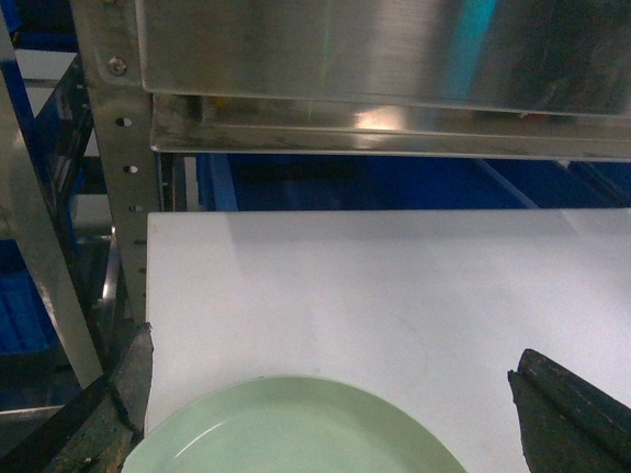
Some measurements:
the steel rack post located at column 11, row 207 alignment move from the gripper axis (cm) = left: 24.8, then down: 7.3
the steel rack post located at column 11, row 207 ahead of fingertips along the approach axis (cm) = 28.2
